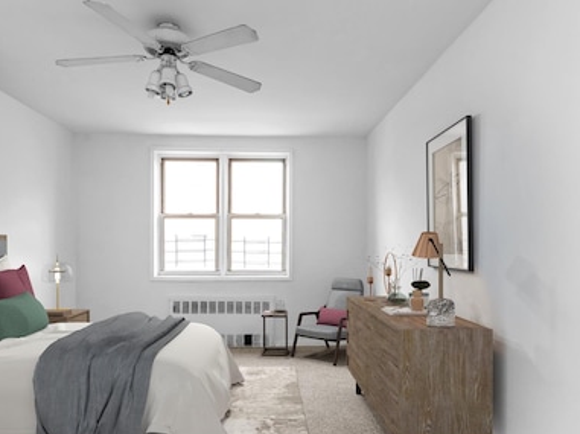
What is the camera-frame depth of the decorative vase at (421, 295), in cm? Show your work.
Edge pixels: (421, 279), (417, 311)
True size parallel to the image plane ~ 21.9 cm
Size in the image = sqrt((421 - 417)**2 + (311 - 279)**2) = 32 px
Focal length ~ 540 px
Depth = focal length * true size / size in the image = 540 * 21.9 / 32 = 369.6 cm
